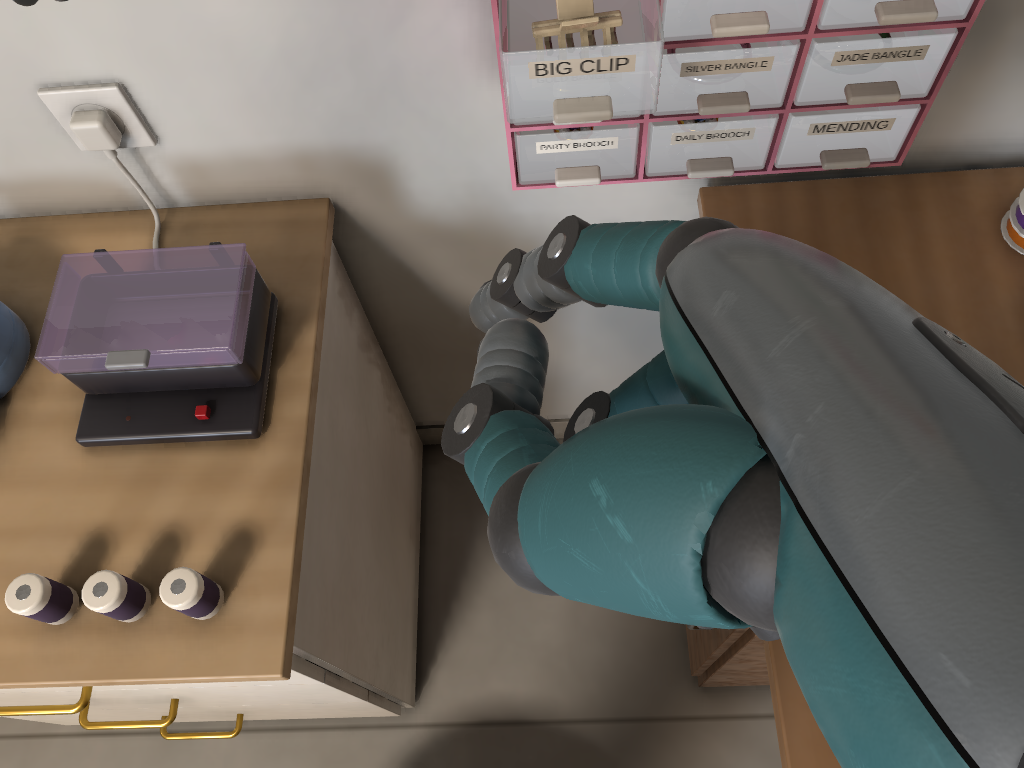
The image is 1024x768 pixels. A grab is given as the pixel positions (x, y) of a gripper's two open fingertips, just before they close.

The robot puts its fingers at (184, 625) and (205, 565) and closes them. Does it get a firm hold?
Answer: Yes

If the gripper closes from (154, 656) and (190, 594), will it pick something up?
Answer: No

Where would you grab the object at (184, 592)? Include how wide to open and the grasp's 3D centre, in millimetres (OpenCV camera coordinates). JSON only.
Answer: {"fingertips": [[175, 624], [211, 566]], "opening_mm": 57, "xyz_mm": [-287, 190, 743]}

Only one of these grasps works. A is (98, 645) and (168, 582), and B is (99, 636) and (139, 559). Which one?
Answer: B

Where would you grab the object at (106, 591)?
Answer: [[101, 627], [135, 568]]

